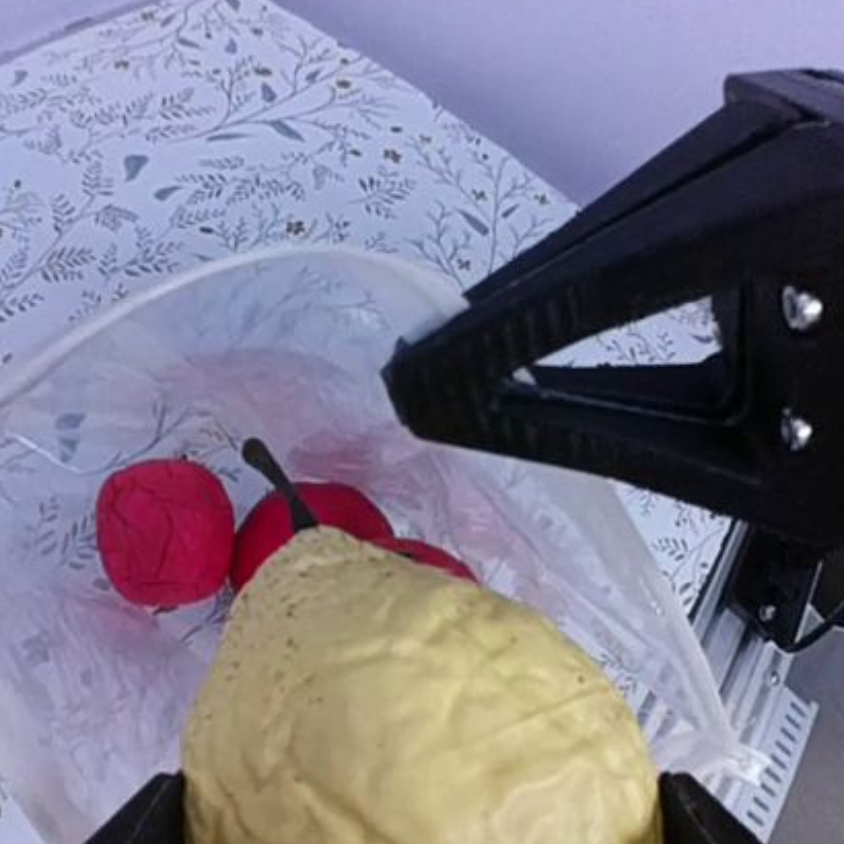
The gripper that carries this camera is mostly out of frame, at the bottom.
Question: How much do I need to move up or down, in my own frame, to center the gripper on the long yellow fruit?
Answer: The long yellow fruit is 1.0 inches up.

